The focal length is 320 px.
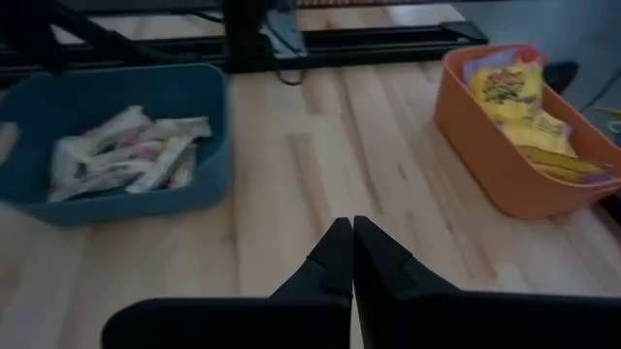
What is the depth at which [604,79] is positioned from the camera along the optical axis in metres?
1.967

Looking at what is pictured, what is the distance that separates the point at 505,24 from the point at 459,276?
2.760m

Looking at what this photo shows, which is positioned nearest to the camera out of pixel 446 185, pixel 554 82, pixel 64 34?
pixel 446 185

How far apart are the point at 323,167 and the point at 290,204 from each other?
0.200 ft

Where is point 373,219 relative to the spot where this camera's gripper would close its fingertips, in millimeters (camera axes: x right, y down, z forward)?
(50, 25, 208)

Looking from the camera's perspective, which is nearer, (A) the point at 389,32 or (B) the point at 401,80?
(B) the point at 401,80

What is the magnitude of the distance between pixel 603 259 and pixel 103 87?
1.730 feet

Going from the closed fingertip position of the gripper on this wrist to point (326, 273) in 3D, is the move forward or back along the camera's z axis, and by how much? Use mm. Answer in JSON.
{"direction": "back", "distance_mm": 43}

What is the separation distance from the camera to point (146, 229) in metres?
0.299

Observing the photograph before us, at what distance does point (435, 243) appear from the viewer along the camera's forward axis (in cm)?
30.3

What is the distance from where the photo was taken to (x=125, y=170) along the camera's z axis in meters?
0.325

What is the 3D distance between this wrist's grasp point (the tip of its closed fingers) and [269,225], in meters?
0.208

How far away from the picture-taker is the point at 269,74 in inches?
17.91

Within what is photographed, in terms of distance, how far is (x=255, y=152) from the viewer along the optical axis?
36.4 centimetres

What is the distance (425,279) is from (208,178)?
248 millimetres

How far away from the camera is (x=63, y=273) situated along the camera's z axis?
0.270m

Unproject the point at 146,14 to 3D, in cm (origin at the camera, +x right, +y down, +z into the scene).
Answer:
(-28.9, -28.1, 53.9)

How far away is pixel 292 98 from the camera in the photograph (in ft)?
1.392

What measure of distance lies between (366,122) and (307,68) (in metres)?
0.135

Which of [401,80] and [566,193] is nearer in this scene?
[566,193]

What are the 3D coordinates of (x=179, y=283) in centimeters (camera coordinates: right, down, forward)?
(-11.5, 9.2, 27.0)

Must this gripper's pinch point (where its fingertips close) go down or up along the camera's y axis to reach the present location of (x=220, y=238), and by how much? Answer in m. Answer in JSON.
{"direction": "down", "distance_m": 0.040}

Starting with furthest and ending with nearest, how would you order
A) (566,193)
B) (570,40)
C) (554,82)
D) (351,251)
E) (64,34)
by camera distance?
(570,40) → (64,34) → (554,82) → (566,193) → (351,251)

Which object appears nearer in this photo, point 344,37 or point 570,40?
point 344,37

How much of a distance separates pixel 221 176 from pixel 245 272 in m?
0.090

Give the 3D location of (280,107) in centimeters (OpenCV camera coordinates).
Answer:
(-4.2, -9.1, 41.2)

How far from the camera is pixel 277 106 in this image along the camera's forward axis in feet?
1.356
